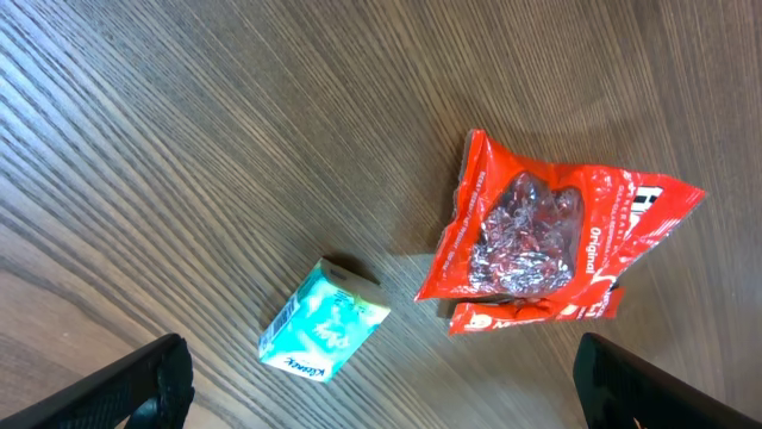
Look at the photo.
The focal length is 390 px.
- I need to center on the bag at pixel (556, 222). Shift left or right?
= right
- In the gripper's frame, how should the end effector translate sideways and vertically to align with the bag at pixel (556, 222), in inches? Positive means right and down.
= (4.1, 1.2)
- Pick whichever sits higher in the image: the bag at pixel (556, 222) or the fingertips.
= the bag at pixel (556, 222)
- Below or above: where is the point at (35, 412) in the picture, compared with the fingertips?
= below
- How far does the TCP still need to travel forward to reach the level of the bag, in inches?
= 5.2
